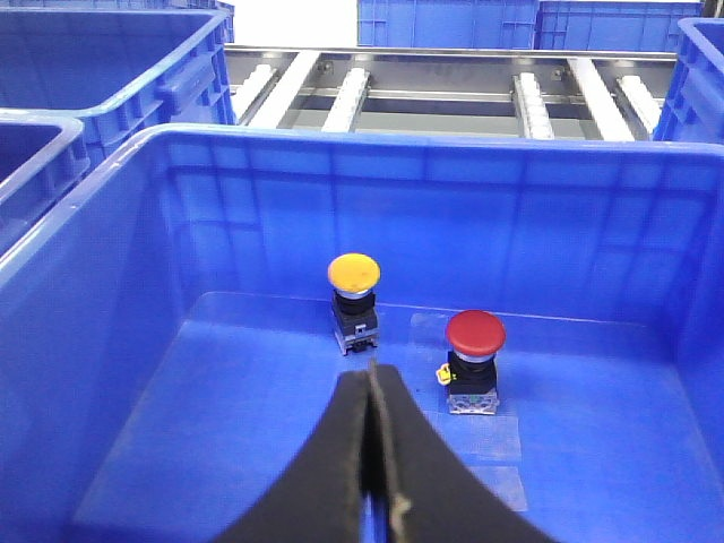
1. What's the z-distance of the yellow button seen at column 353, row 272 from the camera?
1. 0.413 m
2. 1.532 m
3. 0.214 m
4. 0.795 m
1.
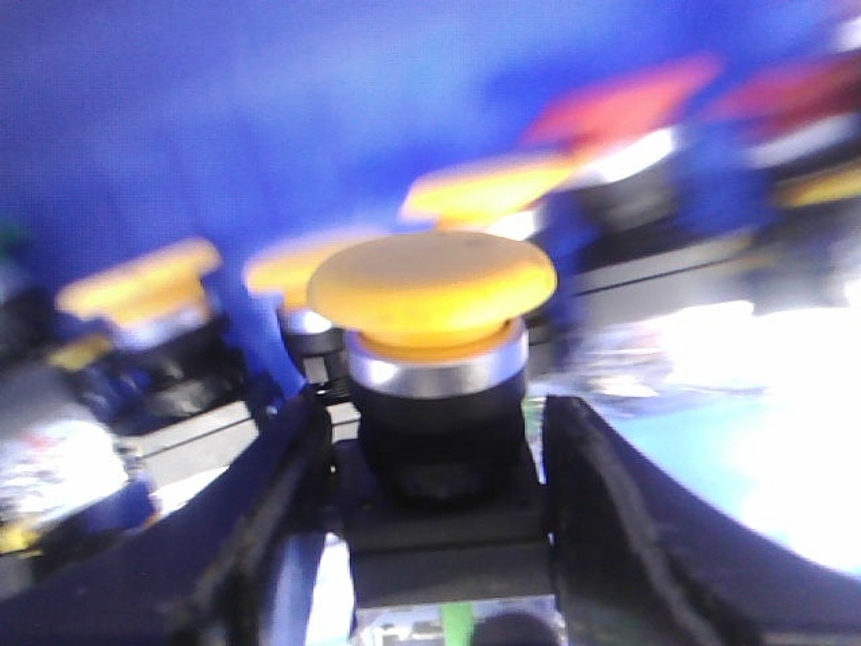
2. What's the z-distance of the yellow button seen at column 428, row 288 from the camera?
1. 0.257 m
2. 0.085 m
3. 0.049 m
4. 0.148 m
2.
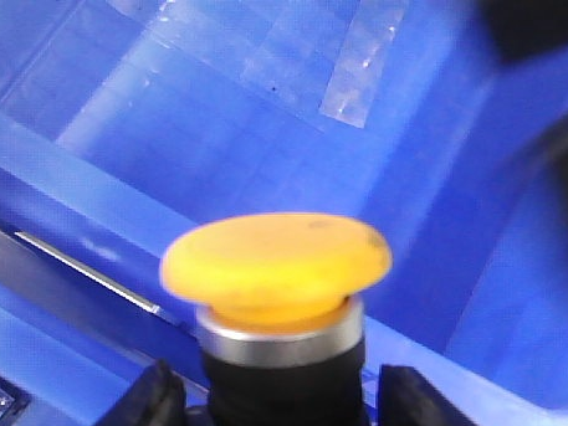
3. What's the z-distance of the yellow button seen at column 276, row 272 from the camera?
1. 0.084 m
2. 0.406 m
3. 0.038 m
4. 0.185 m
1.
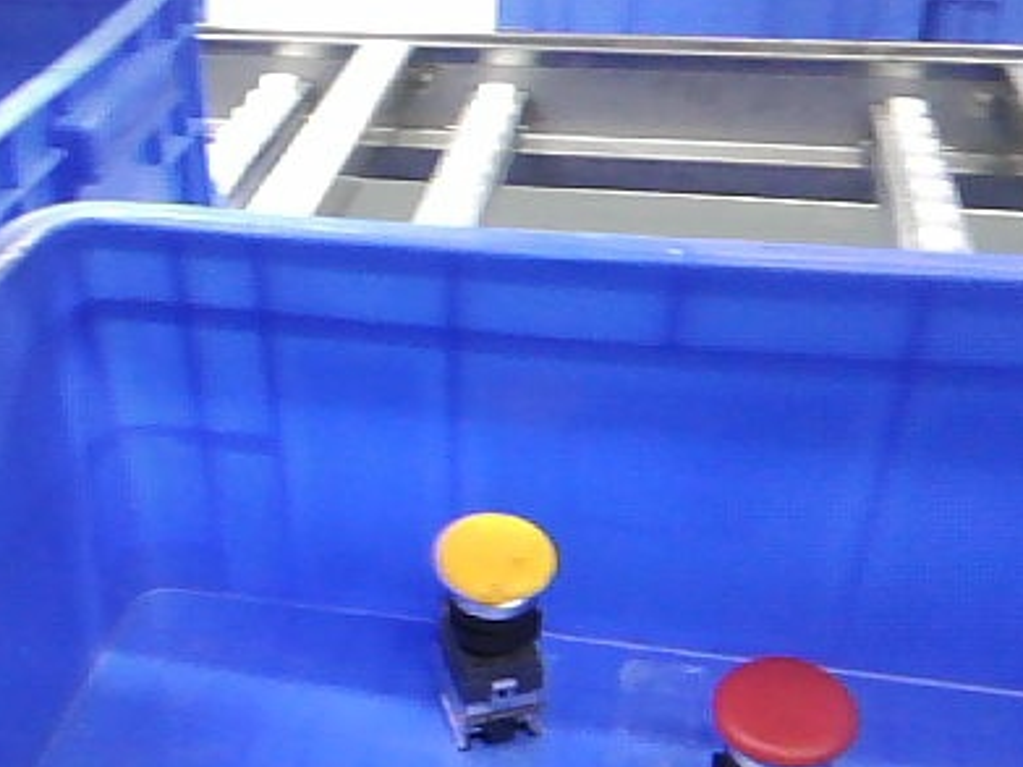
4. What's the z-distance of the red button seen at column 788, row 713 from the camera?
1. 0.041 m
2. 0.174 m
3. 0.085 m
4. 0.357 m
4.
